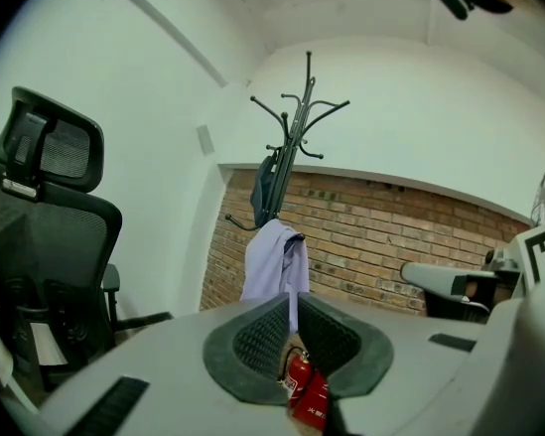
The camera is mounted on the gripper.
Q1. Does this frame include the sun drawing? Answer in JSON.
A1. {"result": false}

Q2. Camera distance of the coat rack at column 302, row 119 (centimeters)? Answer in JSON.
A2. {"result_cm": 48.5}

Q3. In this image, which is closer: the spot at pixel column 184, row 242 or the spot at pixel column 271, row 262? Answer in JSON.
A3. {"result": "spot at pixel column 271, row 262"}

